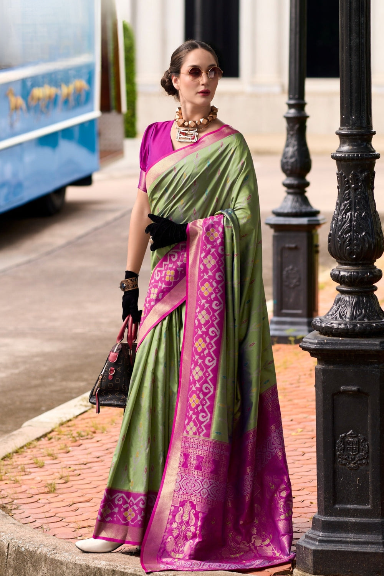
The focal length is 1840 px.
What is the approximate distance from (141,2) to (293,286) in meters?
35.0

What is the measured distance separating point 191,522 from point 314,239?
7891 millimetres

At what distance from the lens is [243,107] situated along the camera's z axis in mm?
48292

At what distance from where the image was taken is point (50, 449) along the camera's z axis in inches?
387

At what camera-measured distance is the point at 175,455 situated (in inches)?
262

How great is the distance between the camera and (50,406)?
1175cm

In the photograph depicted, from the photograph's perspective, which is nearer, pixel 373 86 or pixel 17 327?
pixel 17 327

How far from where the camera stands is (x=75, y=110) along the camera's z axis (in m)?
26.8

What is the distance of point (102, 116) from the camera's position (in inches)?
1455

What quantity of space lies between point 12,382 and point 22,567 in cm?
564

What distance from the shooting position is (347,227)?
6.43 metres

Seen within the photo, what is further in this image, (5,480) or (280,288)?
(280,288)

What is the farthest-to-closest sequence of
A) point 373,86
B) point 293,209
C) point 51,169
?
1. point 373,86
2. point 51,169
3. point 293,209

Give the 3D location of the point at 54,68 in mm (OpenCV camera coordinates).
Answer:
(-1874, -2982, 25090)

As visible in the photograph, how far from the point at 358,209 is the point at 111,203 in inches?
885

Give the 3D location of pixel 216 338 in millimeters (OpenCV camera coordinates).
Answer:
(88, 179, 6574)

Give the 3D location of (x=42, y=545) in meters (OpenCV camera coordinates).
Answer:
(-0.58, 1.00, 7.12)

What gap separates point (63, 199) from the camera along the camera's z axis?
27950 millimetres

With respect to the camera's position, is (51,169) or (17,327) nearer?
(17,327)

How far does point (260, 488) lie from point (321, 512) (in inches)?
13.1

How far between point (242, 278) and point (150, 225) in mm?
388

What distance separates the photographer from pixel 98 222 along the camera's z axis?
2563cm

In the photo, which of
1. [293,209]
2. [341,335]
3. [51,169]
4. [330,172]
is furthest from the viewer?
[330,172]
